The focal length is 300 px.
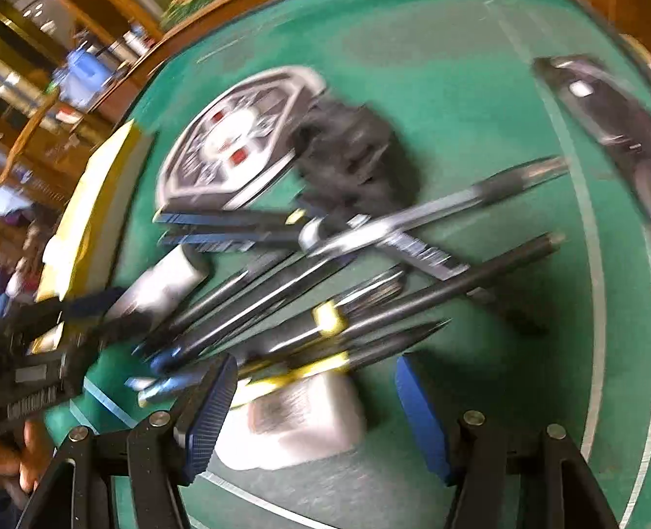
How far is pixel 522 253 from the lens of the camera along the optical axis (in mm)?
110

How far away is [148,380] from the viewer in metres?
0.181

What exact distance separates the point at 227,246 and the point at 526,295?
16.9 centimetres

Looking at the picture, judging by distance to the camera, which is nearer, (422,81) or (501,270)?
(501,270)

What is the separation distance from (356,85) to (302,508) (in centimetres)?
28.8

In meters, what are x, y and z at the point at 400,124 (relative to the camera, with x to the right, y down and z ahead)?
(0.049, -0.092, 0.178)

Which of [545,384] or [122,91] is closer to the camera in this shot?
[545,384]

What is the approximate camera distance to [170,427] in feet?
0.214

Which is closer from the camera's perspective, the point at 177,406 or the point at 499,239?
the point at 177,406

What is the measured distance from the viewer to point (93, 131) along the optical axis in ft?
4.854

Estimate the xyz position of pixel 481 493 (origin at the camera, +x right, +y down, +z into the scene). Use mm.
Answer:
(35, 49, 45)

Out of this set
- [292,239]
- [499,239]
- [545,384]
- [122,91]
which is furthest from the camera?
[122,91]

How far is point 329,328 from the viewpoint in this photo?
12.8 centimetres

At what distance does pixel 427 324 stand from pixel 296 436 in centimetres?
7.4

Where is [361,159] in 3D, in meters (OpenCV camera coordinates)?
(0.016, -0.046, 0.124)

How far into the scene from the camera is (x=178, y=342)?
17.2 cm

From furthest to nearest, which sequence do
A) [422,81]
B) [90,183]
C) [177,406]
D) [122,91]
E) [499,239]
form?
[122,91] → [90,183] → [422,81] → [499,239] → [177,406]

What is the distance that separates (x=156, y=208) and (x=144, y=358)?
0.481ft

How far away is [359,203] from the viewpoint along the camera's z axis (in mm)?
145

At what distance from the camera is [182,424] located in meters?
0.067

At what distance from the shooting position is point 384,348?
0.129 meters

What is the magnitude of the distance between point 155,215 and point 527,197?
0.288 m

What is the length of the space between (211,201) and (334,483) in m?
0.210
